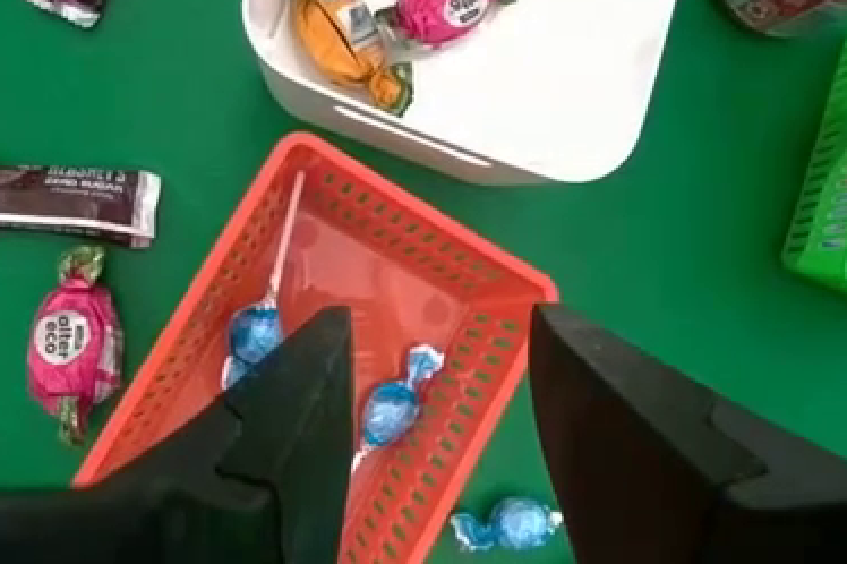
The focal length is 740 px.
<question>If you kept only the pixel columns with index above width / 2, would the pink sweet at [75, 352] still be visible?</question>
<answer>no</answer>
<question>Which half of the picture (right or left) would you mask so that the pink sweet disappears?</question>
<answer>left</answer>
